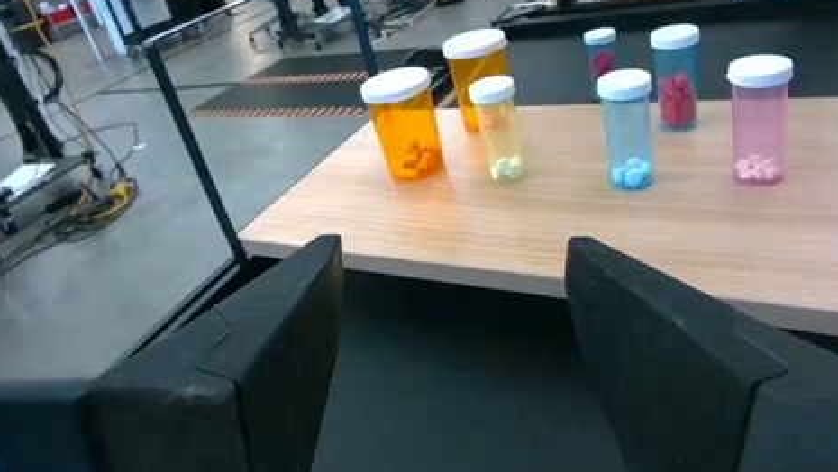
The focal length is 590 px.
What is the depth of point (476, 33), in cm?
42.9
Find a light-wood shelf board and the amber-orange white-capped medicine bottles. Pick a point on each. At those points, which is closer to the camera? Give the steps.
Light-wood shelf board: pixel (831, 217), depth ≈ 25.9 cm
Amber-orange white-capped medicine bottles: pixel (406, 123), depth ≈ 38.1 cm
Depths: 25.9 < 38.1
Closer to the camera: light-wood shelf board
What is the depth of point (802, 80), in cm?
44.2
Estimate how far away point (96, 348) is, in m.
1.485
